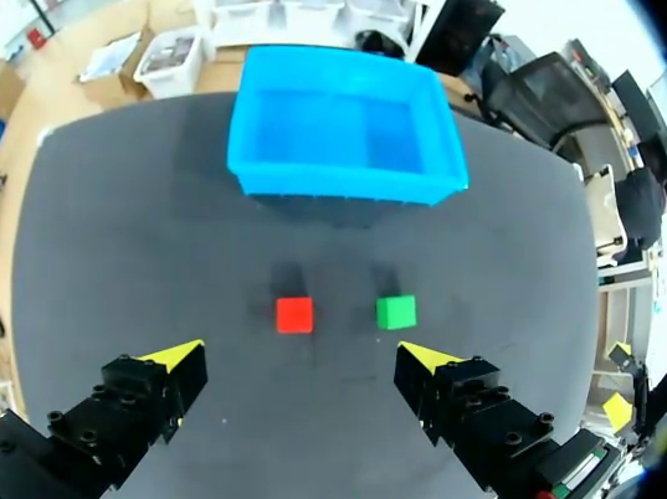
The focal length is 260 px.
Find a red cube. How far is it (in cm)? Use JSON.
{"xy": [294, 314], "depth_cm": 22.5}
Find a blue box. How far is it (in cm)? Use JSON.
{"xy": [347, 178], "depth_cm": 22.6}
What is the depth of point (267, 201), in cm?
27.3
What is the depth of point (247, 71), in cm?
22.4
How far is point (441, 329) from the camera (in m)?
0.261
